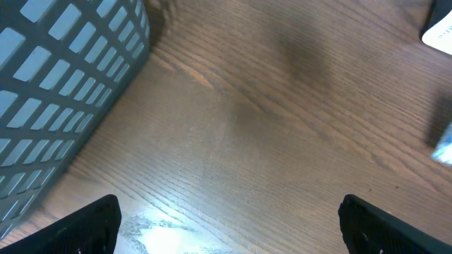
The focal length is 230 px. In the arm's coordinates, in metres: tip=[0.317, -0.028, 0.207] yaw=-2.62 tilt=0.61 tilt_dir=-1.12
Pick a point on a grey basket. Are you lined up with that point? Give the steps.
Grey basket: at (74, 42)
Going straight down, the gripper lands at: (217, 177)
Error right in the picture ≈ -0.116 m
Error up in the picture ≈ 0.109 m
Picture right, in the arm's axes = (cos(yaw), sin(yaw)) = (cos(-2.62), sin(-2.62)) = (-0.867, -0.498)
Picture up, in the arm's axes = (-sin(yaw), cos(yaw)) = (0.498, -0.867)
Move = error right × picture right + error up × picture up = -0.116 × (-0.867, -0.498) + 0.109 × (0.498, -0.867) = (0.155, -0.037) m
Target = tip + move = (0.317, -0.028) + (0.155, -0.037) = (0.472, -0.065) m
Length of the move = √(0.155² + (-0.037)²) = 0.159 m
Lined up (within 0.02 m)? 0.159 ≥ 0.02, so no
